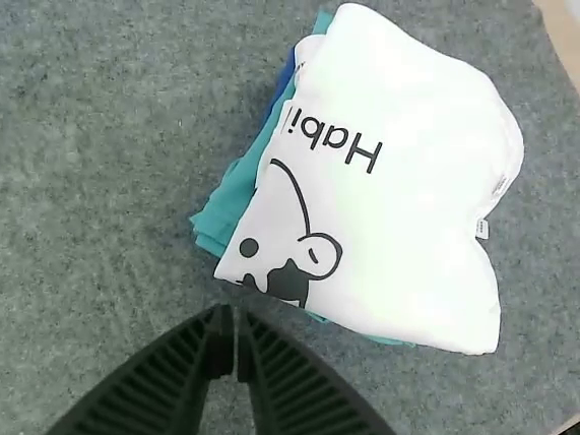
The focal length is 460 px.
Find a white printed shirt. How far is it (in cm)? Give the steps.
Location: (387, 183)
Endpoints: (348, 328), (452, 57)
Span in the image = sqrt((452 - 348)^2 + (328 - 57)^2) = 290 px
Physical span ≈ 16.6 cm
Depth = focal length * physical span / span in the image = 460 * 16.6 / 290 = 26.3 cm
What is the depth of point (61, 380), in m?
0.258
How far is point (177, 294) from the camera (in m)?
0.285
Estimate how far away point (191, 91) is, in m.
0.315
